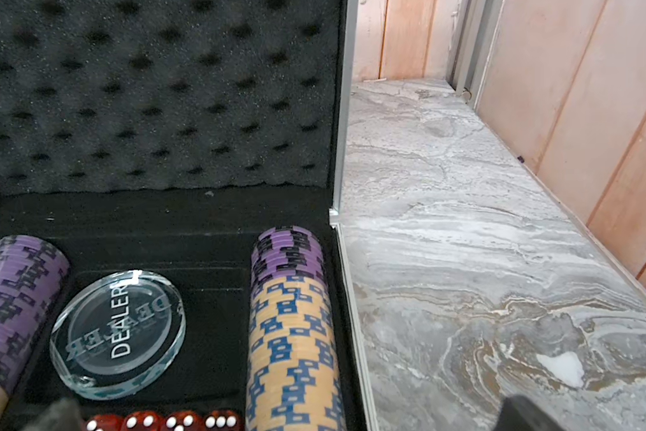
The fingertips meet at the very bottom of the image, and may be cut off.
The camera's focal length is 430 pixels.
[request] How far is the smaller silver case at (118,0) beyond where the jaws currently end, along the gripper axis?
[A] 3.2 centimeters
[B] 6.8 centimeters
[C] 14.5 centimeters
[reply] C
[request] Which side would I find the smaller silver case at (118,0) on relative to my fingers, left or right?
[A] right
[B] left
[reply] B
